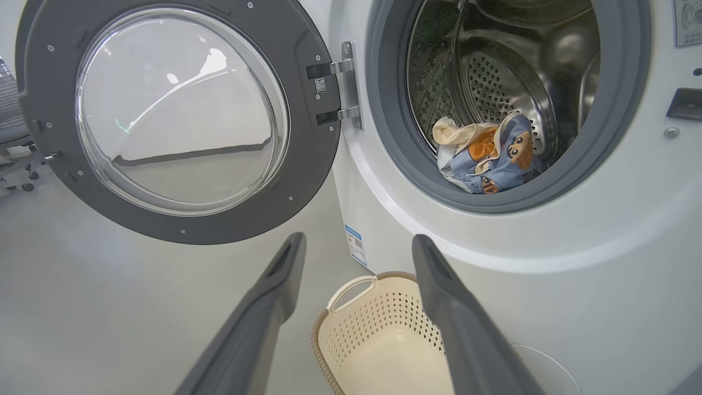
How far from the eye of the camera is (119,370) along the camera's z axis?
0.501 m

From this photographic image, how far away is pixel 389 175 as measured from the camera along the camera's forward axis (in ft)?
1.536

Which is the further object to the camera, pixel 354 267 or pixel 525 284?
pixel 354 267

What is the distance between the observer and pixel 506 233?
331mm

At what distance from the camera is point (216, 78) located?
34.9cm

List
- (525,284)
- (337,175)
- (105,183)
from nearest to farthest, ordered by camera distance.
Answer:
(525,284) < (105,183) < (337,175)

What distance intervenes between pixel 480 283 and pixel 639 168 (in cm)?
22.8

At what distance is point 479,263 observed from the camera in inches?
14.46

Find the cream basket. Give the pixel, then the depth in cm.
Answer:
(379, 339), 51.4 cm

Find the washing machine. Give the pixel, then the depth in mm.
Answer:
(603, 285), 248 mm

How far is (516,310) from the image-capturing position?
13.48 inches

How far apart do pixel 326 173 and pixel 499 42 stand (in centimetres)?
43.3

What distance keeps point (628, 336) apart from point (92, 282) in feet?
3.627

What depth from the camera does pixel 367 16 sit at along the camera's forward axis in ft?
1.181

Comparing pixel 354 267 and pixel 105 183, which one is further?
pixel 354 267

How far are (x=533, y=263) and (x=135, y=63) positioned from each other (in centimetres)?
54.5

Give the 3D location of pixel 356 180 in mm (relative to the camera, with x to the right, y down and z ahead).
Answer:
(12, -30, 527)

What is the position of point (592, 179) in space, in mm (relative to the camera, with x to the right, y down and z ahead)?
(222, -15, 238)

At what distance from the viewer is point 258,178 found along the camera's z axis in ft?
1.485
